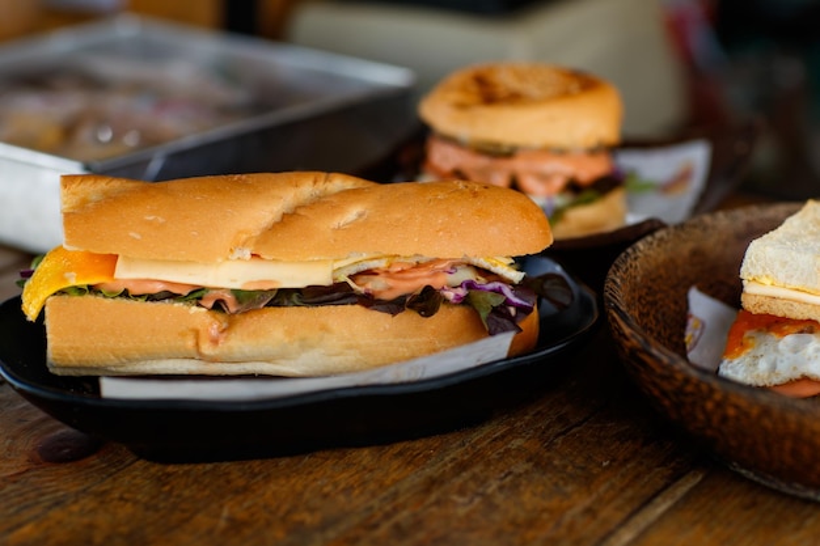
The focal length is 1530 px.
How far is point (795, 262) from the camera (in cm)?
53.5
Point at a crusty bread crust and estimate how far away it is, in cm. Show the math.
Location: (250, 335)
Edge pixels: (50, 339), (537, 331)
Size in pixels = √((537 - 50)² + (339 - 331)²) = 487 px
True size ≈ 17.0 cm
Distance = focal length · true size / size in pixels = 1530 · 17.0 / 487 = 53.4 cm
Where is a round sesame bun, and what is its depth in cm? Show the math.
Location: (524, 108)
Edge pixels: (422, 102), (621, 113)
Size in pixels = √((621 - 422)² + (113 - 102)²) = 199 px
True size ≈ 9.4 cm
Distance = focal length · true size / size in pixels = 1530 · 9.4 / 199 = 72.3 cm
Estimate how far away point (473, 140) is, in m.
0.716
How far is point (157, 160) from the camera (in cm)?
72.7
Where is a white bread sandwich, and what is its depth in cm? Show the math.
Location: (278, 275)
Edge pixels: (26, 287), (549, 244)
Size in pixels = √((549 - 26)² + (287 - 244)²) = 525 px
True size ≈ 18.3 cm
Distance = focal length · true size / size in pixels = 1530 · 18.3 / 525 = 53.3 cm
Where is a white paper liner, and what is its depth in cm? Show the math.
Location: (308, 384)
Edge pixels: (104, 396), (504, 356)
Size in pixels = √((504 - 104)² + (396 - 356)²) = 402 px
True size ≈ 13.3 cm
Distance = focal length · true size / size in pixels = 1530 · 13.3 / 402 = 50.6 cm
